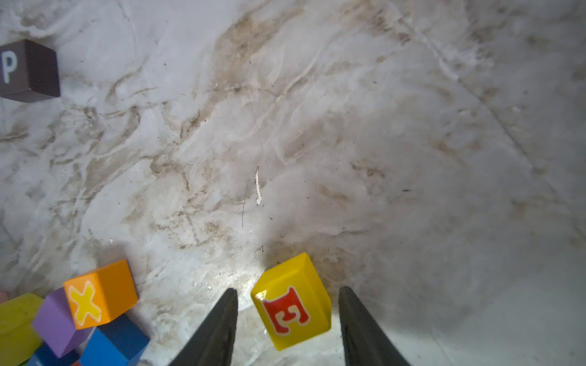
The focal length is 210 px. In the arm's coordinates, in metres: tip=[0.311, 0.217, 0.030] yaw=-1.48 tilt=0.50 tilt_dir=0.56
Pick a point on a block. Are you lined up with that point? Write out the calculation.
Block: pixel (291, 300)
Going straight down, the gripper lands at: (290, 299)
Gap right in the picture ≈ 0.002 m
Gap up in the picture ≈ 0.003 m
Picture right, in the arm's axes = (cos(yaw), sin(yaw)) = (cos(-1.48), sin(-1.48)) = (0.091, -0.996)
Picture up, in the arm's axes = (-sin(yaw), cos(yaw)) = (0.996, 0.091)
Move = gap right · picture right + gap up · picture up = 0.002 · (0.091, -0.996) + 0.003 · (0.996, 0.091) = (0.003, -0.002) m
Target = tip + move = (0.311, 0.217) + (0.003, -0.002) = (0.314, 0.215) m
Distance to move = √(0.003² + (-0.002)²) = 0.004 m
Lined up (within 0.02 m)? 0.004 < 0.02, so yes
